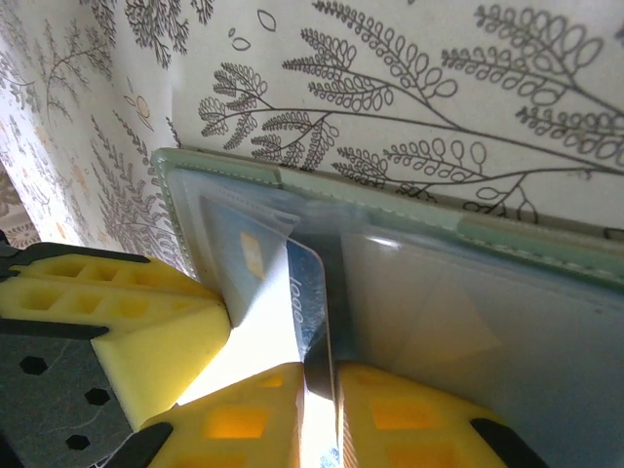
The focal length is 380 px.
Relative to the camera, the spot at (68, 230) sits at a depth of 32.8 cm.
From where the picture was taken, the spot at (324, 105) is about 7.3 cm away.
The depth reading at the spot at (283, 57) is 7.5 cm.
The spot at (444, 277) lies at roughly 6.4 cm from the camera.
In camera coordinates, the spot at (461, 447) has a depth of 5.6 cm.
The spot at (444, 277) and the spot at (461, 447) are 2.6 cm apart.
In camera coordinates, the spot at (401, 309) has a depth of 7.4 cm.
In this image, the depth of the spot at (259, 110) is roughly 8.7 cm.
